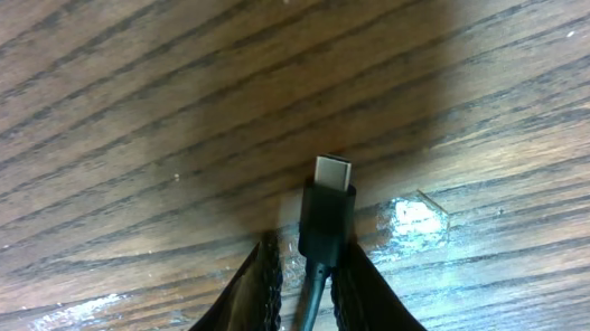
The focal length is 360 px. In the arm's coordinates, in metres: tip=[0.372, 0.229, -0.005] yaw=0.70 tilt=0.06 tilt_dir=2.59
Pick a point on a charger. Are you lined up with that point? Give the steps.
Charger: pixel (328, 197)
Spot straight below the gripper: (317, 261)
Error right in the picture: about 0.002 m
Error up in the picture: about 0.021 m
Picture right, in the arm's axes = (cos(yaw), sin(yaw)) = (cos(0.70), sin(0.70)) = (0.765, 0.644)
Picture up, in the arm's axes = (-sin(yaw), cos(yaw)) = (-0.644, 0.765)
Move = error right * picture right + error up * picture up = 0.002 * (0.765, 0.644) + 0.021 * (-0.644, 0.765) = (-0.012, 0.017) m
Target = tip + move = (0.372, 0.229) + (-0.012, 0.017) = (0.360, 0.246) m
Distance to move = sqrt((-0.012)^2 + 0.017^2) = 0.021 m
Lined up (within 0.02 m)? 0.021 >= 0.02, so no
